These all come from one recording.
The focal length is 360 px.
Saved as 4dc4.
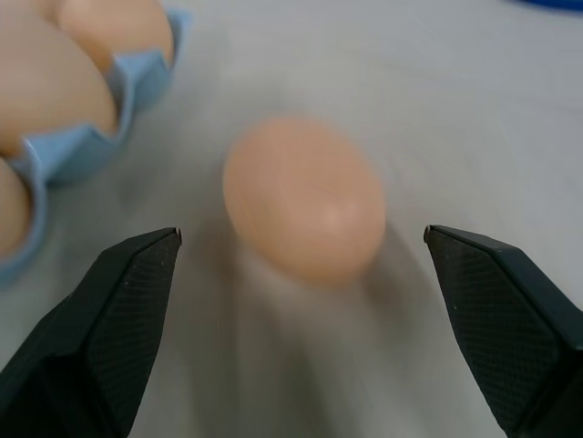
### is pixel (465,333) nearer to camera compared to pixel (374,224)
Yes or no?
Yes

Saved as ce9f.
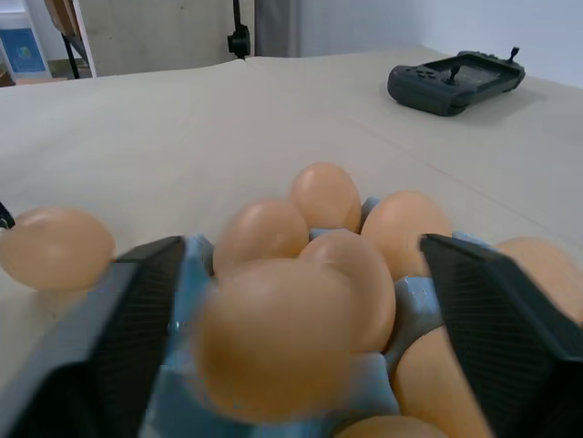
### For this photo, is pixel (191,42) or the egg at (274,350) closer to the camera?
The egg at (274,350)

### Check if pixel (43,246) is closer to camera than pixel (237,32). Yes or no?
Yes

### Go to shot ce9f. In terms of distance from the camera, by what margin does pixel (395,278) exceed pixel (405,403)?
4.8 cm

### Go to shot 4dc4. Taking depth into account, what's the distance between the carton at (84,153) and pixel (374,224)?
9.8 cm

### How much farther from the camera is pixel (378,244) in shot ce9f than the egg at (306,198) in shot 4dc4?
7.3 cm

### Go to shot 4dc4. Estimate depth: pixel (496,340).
7.0 cm

